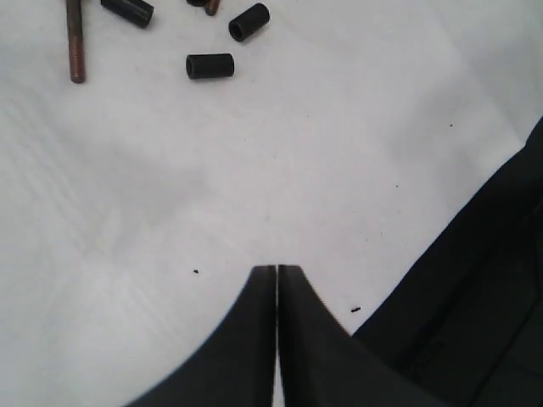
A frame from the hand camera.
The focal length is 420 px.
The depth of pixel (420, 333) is thirty-five centimetres.
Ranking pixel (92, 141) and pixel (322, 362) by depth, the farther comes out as pixel (92, 141).
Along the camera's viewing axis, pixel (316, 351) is seven centimetres out.
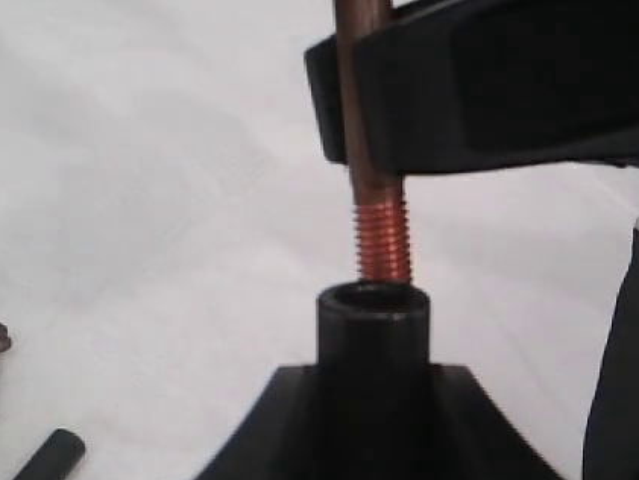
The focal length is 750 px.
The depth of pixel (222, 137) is fifty-four centimetres.
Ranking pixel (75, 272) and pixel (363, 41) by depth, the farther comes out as pixel (75, 272).
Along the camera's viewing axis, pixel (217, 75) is fifty-eight centimetres out.
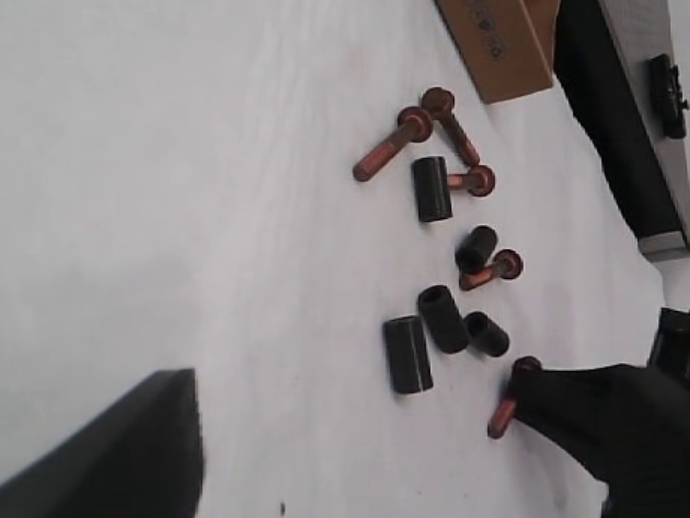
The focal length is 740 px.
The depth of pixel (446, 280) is forty-two centimetres.
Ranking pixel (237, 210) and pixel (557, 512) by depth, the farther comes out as pixel (557, 512).
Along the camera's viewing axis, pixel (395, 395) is thirty-five centimetres out.
